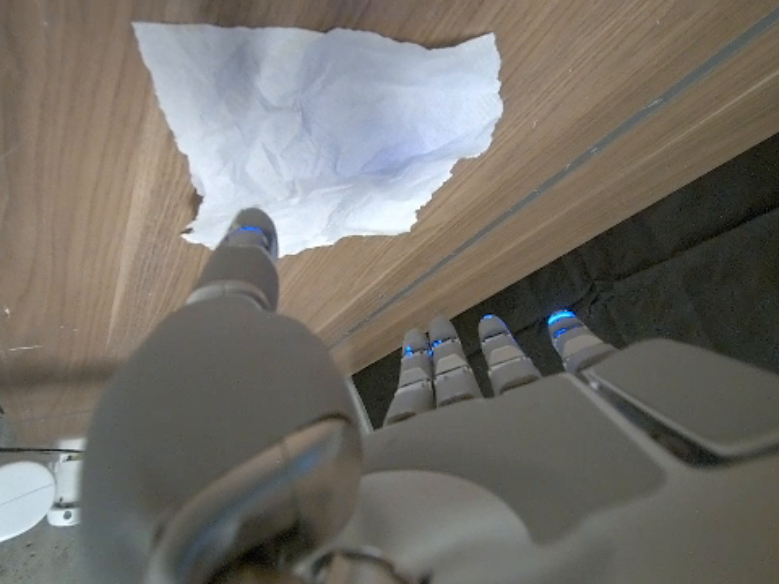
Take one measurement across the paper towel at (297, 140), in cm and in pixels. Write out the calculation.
Actual size ≈ 20.4 cm
Edges: (175, 137), (485, 147)
Apparent size = √((485 - 175)² + (147 - 137)²) = 310 px
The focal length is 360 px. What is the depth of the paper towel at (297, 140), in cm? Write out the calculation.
Distance from the camera = focal length · actual size / apparent size = 360 · 20.4 / 310 = 23.7 cm
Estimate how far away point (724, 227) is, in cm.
52.2
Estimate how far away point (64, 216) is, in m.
0.227
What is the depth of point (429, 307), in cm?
66.0
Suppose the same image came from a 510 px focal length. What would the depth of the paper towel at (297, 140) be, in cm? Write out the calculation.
Distance from the camera = focal length · actual size / apparent size = 510 · 20.4 / 310 = 33.6 cm
